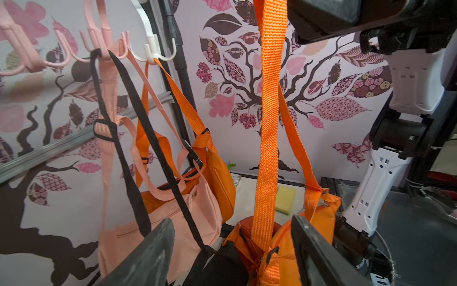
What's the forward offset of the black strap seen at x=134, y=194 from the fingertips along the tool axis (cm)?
11.0
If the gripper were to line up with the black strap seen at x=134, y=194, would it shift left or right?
left
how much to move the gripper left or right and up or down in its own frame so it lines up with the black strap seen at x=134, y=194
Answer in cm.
left: 14.0; down: 8.6
